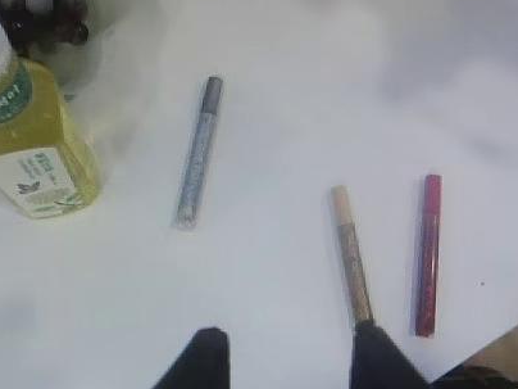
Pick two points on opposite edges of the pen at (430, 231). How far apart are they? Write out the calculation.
Actual span ≈ 12.7 cm
Endpoints: (424, 337), (434, 175)
Apparent span = √((434 − 424)² + (337 − 175)²) = 162 px
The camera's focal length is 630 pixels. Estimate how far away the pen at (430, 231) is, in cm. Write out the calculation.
Depth = focal length × actual span ÷ apparent span = 630 × 12.7 ÷ 162 = 49.4 cm
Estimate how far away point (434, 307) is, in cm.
47.3
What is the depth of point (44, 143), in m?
0.359
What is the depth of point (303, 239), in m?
0.486
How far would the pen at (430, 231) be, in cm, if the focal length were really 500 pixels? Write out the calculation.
Depth = focal length × actual span ÷ apparent span = 500 × 12.7 ÷ 162 = 39.2 cm
